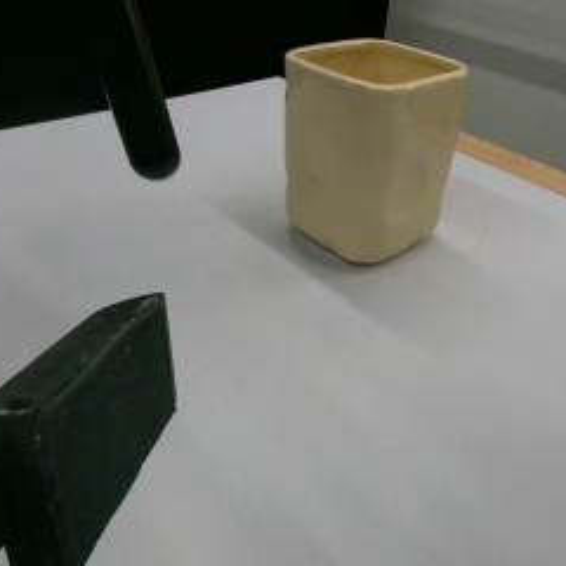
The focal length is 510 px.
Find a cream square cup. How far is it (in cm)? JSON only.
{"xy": [373, 90], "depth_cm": 24.4}
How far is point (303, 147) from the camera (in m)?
0.294
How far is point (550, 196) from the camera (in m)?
0.410
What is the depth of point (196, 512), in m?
0.185
